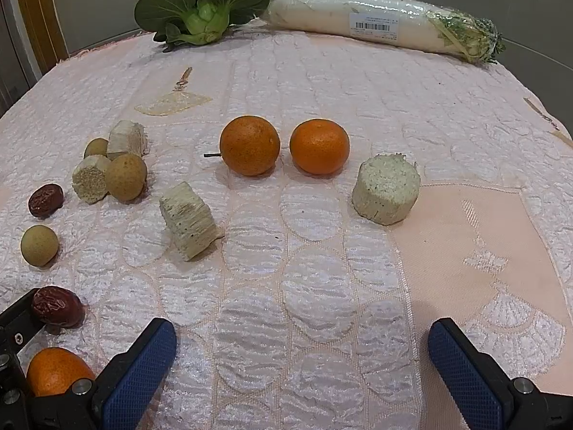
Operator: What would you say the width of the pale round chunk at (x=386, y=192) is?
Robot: About 0.030 m.
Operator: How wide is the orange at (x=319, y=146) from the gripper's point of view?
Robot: About 0.032 m.
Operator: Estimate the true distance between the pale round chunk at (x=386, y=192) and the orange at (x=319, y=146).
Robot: About 0.043 m.
